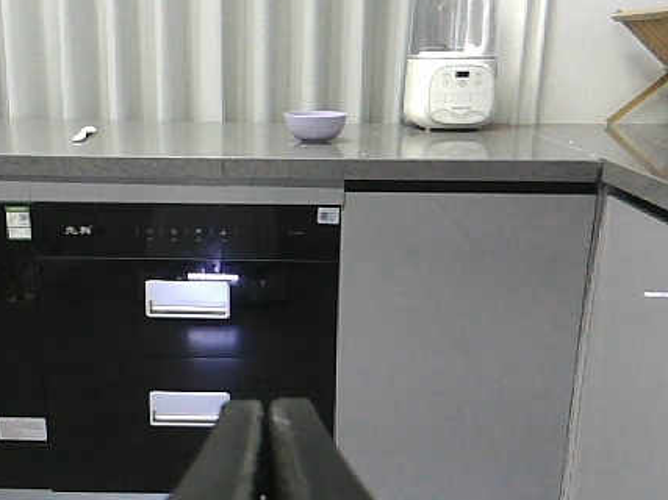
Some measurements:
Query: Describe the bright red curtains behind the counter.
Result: The curtains are white, not red.
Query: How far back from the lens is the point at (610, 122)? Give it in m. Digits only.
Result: 2.03
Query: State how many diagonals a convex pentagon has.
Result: A convex pentagon has five diagonals.
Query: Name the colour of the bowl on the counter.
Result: Light purple
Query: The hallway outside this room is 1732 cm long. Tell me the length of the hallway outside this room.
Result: 1732 cm
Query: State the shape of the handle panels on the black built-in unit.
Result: Rectangular
